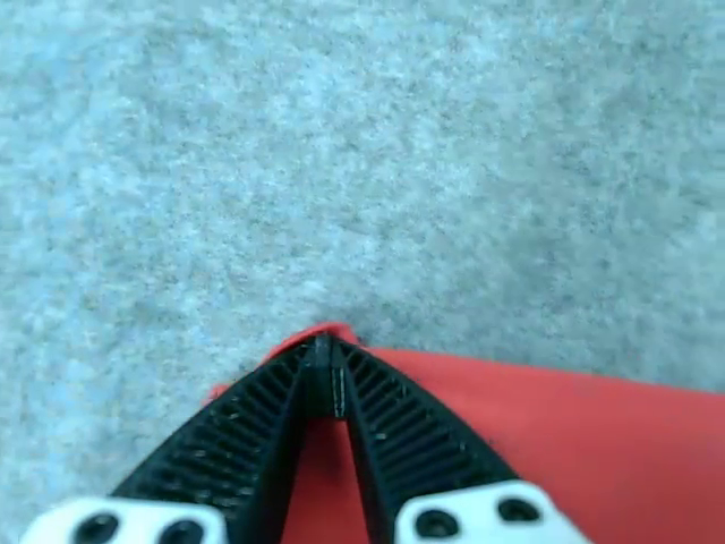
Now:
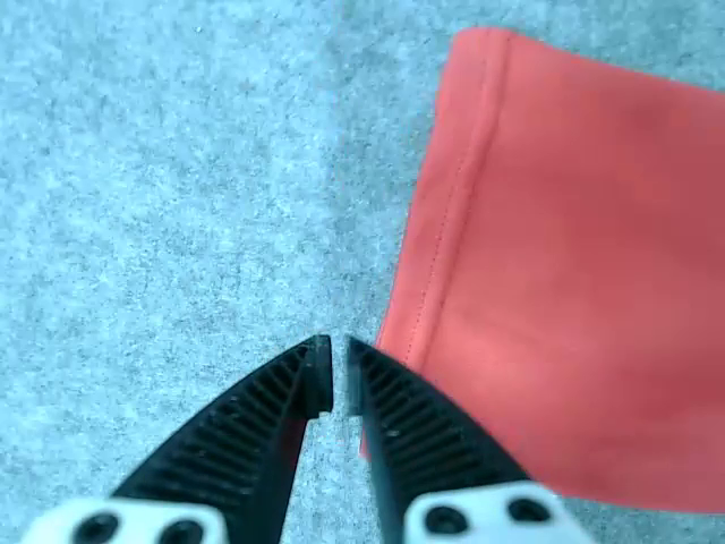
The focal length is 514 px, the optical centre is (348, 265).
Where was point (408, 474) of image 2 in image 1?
on the gripper
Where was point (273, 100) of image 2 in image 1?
[11, 376]
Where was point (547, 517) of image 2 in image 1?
on the gripper
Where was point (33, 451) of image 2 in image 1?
out of view
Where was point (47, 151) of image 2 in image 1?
out of view
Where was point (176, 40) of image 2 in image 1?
out of view
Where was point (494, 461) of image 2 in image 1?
on the gripper
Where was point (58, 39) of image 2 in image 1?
out of view
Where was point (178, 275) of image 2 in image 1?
out of view
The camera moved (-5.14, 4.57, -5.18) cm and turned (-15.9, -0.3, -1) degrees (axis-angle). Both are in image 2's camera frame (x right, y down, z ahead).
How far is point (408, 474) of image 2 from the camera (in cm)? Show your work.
Match in image 1: it moves with the camera, so can't triangulate
Depth ≈ 8.5 cm
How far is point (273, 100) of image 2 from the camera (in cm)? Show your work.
Match in image 1: (11, 376)
Lens distortion: small
Without the rotation = (11, 376) rotated by (15.9, 0.3, 1) degrees = (21, 226)
Parallax in x = 21 - 273 = -252 px
Pixels from centre = 21 - 348 = -327 px
Depth = (focal length · move right - pixels from centre · move ahead) / parallax = (514 · (-5.14) - (-327) · (-5.18)) / (-252) = (-2641.96 - 1693.86) / (-252) = -4335.82 / (-252) = 17.2 cm
